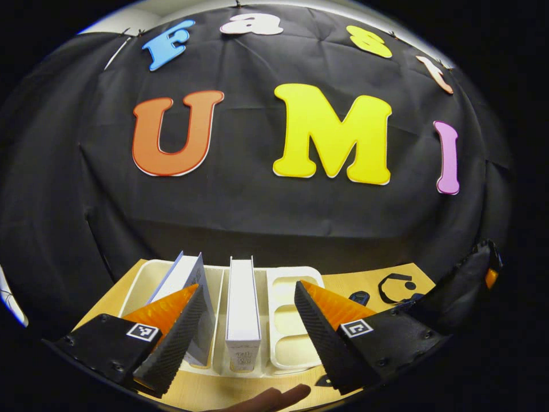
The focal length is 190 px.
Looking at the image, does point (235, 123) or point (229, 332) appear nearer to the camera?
point (229, 332)

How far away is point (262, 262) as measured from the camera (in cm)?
51.4

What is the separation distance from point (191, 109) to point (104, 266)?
2.537 feet

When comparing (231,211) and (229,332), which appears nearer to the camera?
(229,332)

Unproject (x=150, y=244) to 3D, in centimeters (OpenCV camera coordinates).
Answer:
(-41.1, 14.9, 49.0)

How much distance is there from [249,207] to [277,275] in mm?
234

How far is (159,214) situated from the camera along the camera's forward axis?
45.9 centimetres

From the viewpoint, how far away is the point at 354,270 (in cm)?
55.4

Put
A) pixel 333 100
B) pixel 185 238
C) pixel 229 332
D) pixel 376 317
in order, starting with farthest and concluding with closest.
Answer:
1. pixel 185 238
2. pixel 333 100
3. pixel 229 332
4. pixel 376 317

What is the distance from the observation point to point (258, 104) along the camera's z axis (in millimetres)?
402

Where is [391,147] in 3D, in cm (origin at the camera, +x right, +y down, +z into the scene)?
(35.5, -19.3, 43.0)

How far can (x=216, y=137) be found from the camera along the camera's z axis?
42.1cm

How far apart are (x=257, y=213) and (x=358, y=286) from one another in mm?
421

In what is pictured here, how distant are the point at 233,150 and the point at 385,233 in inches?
20.50

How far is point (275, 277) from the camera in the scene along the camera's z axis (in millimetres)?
294

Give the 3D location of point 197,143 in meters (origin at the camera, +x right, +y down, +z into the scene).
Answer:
(-0.198, -0.188, 0.419)

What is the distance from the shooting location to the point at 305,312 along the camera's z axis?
0.11m

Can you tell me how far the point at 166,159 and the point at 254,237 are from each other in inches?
13.75

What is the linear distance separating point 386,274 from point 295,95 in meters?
0.72

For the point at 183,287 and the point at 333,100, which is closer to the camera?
the point at 183,287

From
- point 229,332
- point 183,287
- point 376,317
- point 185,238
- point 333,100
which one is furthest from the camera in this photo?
point 185,238

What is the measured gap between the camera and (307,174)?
1.517 ft

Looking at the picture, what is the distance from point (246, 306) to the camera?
15.8 centimetres
